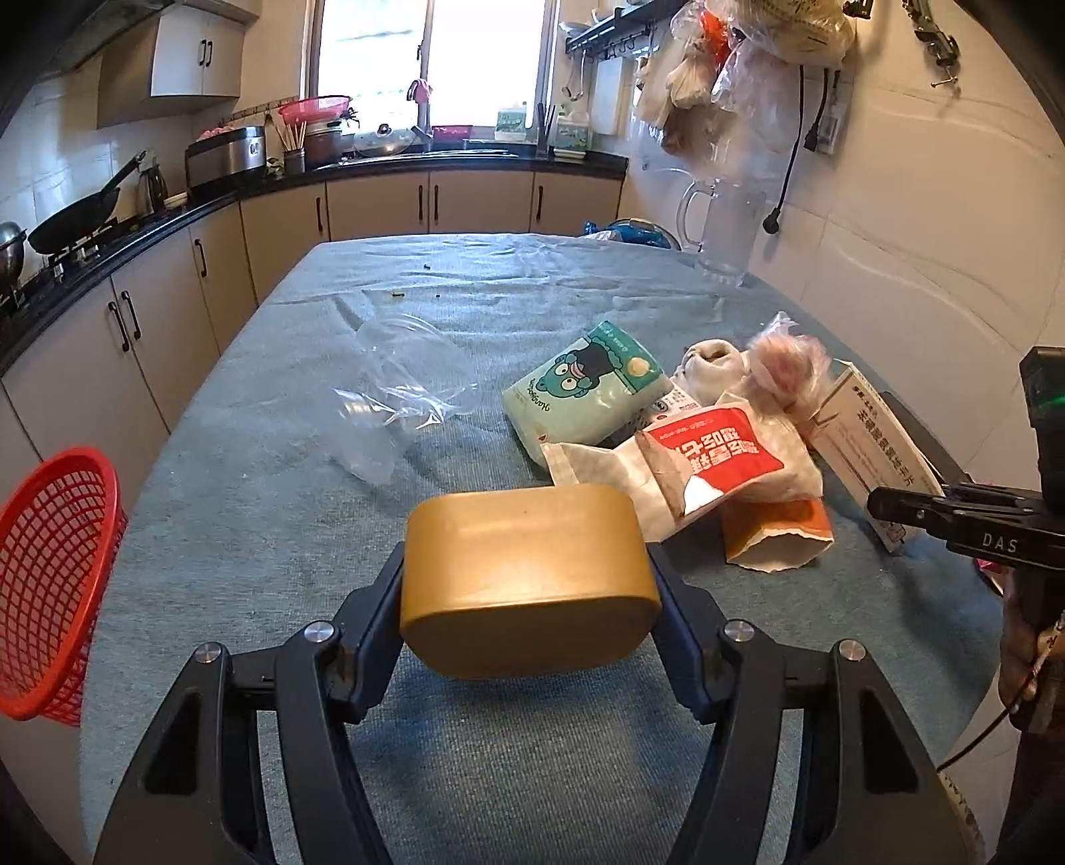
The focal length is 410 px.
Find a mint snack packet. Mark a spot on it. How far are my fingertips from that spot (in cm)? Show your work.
Where the fingertips would meet: at (528, 549), depth ≈ 13.1 cm
Mint snack packet: at (586, 386), depth ≈ 19.5 cm
Forward = object depth - fingertip depth = 19.5 - 13.1 = 6.4 cm
Right of the fingertips ≈ 2.8 cm
Down from the fingertips ≈ -6.2 cm
Distance = √(forward² + right² + down²) = √(6.4² + 2.8² + (-6.2)²) = 9.3 cm
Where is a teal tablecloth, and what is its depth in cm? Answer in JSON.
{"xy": [267, 506], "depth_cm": 16.7}
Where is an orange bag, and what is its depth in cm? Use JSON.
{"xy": [779, 533], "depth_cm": 15.3}
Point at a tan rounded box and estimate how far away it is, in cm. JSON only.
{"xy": [526, 573], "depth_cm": 8.0}
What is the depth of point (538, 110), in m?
1.469
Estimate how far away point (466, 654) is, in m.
0.088
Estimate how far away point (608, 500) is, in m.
0.095
